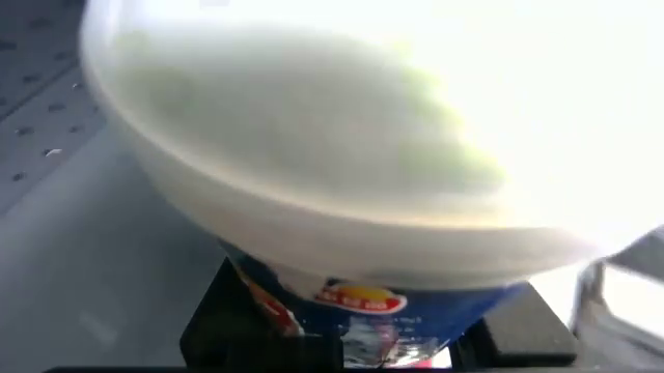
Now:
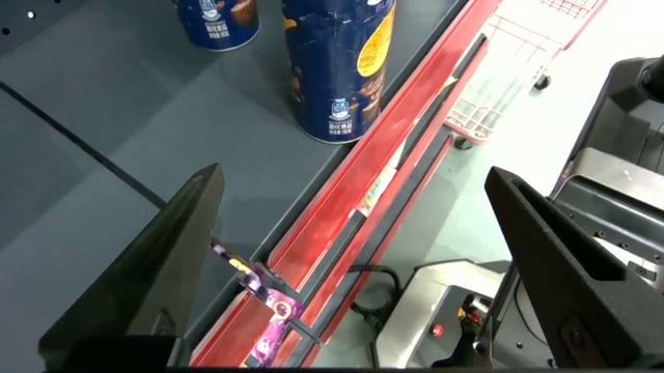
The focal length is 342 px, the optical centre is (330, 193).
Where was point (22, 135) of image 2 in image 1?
out of view
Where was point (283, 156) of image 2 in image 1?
out of view
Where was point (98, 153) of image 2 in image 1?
out of view
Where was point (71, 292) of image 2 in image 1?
out of view
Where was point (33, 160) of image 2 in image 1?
out of view
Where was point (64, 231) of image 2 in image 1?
out of view
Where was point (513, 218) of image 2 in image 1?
on the gripper
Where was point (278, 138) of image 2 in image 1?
out of view
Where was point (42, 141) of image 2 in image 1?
out of view
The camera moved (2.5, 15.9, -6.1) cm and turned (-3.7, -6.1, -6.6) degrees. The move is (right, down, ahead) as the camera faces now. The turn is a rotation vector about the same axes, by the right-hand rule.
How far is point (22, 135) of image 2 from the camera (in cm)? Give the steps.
Match in image 1: out of view, so can't triangulate
Depth ≈ 26.1 cm
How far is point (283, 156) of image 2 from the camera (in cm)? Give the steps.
Match in image 1: out of view, so can't triangulate
Depth ≈ 25.4 cm
